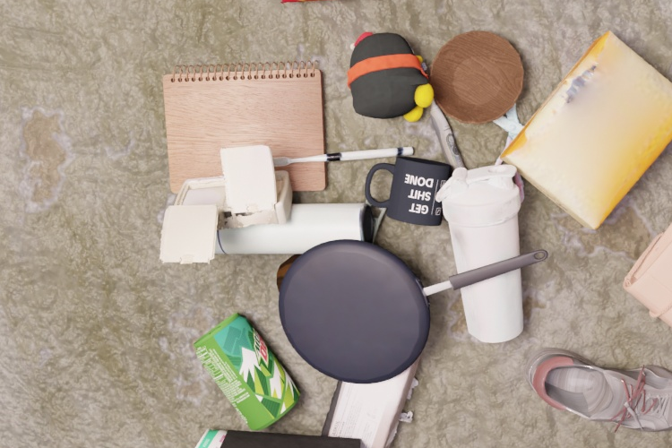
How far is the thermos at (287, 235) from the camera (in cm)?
106.9
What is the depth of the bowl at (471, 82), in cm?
103.6
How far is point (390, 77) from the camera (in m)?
0.975
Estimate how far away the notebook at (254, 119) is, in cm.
108.9
